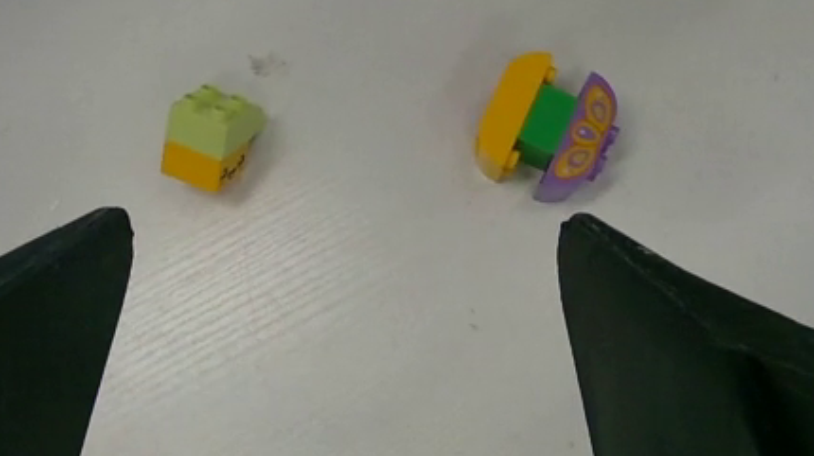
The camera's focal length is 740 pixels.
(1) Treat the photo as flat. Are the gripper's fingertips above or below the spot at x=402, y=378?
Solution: above
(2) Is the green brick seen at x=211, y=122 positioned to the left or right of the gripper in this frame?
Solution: left
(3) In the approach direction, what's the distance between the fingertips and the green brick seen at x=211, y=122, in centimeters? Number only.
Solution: 14.8
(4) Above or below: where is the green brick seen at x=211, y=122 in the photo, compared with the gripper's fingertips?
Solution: above
